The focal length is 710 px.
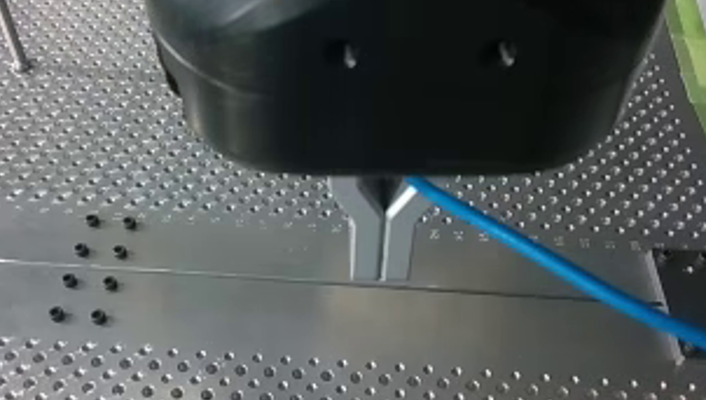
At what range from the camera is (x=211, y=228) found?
0.572 meters

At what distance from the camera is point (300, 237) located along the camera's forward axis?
1.866 feet

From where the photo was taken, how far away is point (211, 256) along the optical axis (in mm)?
552

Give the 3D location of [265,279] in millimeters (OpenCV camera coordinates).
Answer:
(-67, 61, 540)

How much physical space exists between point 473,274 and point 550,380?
9.9 cm

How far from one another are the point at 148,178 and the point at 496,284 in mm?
303

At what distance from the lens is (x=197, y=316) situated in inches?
20.20

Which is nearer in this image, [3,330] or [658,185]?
[3,330]

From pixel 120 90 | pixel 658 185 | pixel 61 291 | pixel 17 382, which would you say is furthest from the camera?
pixel 120 90

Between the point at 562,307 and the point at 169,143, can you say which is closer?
the point at 562,307

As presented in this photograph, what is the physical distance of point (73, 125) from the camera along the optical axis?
0.646 meters

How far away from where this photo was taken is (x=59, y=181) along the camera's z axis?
1.963 feet

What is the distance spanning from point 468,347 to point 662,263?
0.176 metres

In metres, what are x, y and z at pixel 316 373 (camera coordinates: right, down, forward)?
(-0.025, 0.120, 0.487)

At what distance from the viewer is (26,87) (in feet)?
2.223

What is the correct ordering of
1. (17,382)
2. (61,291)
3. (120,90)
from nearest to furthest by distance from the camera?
1. (17,382)
2. (61,291)
3. (120,90)

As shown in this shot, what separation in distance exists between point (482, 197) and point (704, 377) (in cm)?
21.3

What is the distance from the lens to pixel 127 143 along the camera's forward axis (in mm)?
632

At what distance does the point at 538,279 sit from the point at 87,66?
1.560ft

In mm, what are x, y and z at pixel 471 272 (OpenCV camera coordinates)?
(92, 56, 554)

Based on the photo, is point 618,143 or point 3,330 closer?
point 3,330

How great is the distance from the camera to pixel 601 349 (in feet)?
1.679

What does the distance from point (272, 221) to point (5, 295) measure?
0.681 ft
